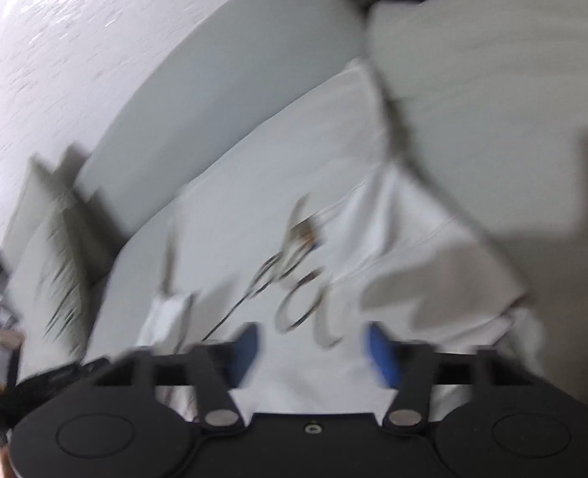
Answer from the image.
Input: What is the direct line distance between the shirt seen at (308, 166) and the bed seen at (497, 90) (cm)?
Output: 20.1 cm
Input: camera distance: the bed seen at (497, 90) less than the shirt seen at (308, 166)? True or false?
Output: true
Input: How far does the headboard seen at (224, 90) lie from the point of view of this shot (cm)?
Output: 52.5 cm
